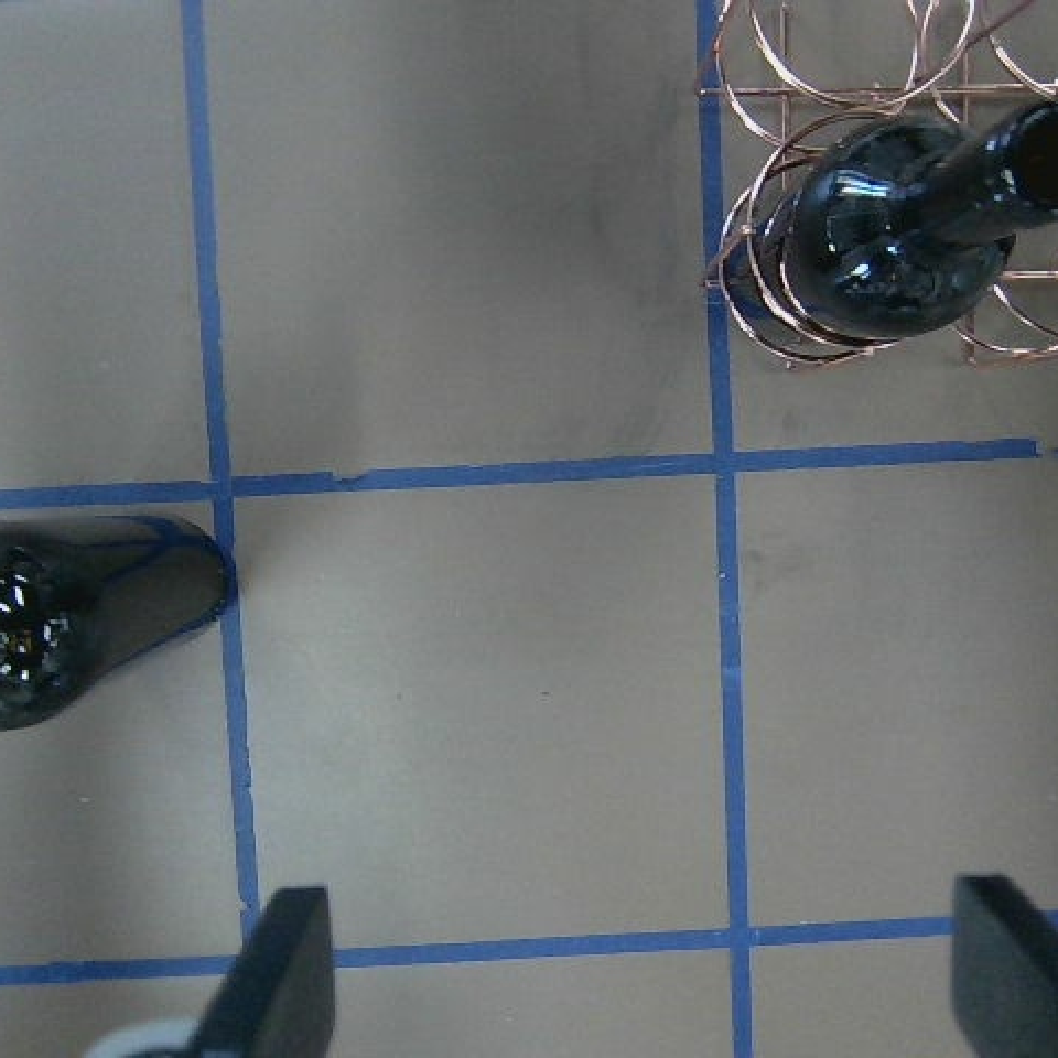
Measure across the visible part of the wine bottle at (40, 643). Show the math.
Real size: about 7.0 cm
Edge pixels: (32, 523), (45, 718)
Apparent size = sqrt((45 - 32)^2 + (718 - 523)^2) = 195 px
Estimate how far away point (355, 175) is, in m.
0.484
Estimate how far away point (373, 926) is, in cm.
51.4
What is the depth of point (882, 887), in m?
0.515
